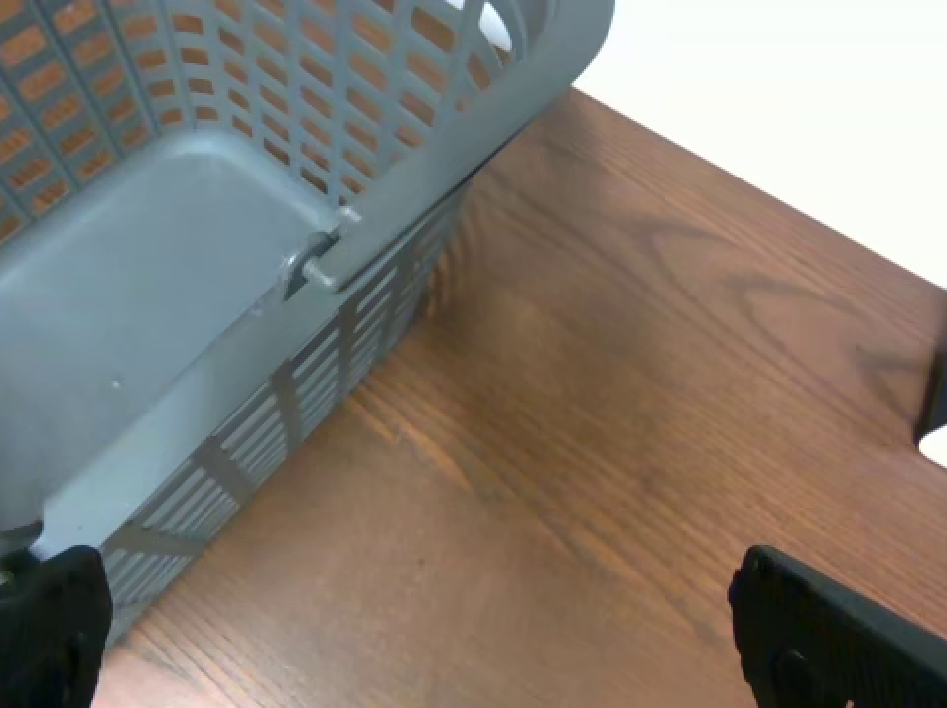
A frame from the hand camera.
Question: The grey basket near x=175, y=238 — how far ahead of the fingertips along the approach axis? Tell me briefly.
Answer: Close to 364 millimetres.

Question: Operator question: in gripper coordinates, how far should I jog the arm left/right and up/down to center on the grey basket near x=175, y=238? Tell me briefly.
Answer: Move 167 millimetres to the left and 50 millimetres down.

